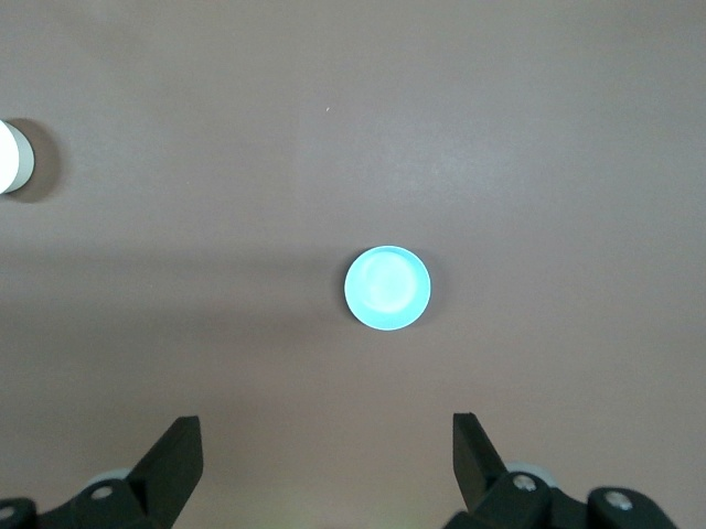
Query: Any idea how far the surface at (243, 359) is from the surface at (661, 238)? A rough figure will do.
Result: 65 centimeters.
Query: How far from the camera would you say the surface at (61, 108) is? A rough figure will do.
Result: 61 centimeters.
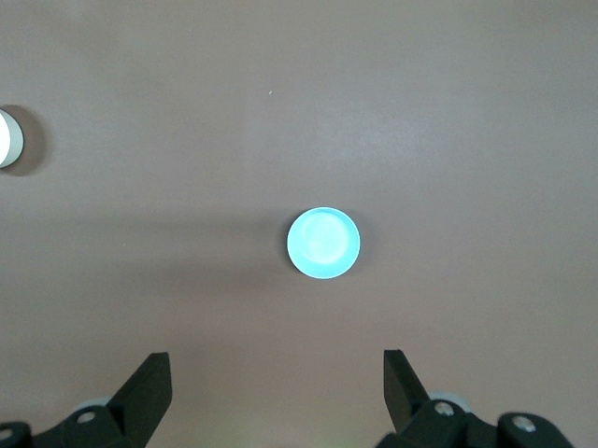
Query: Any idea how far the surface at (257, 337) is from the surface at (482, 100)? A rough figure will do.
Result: 57 centimeters.
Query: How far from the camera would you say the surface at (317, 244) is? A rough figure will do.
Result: 63 centimeters.
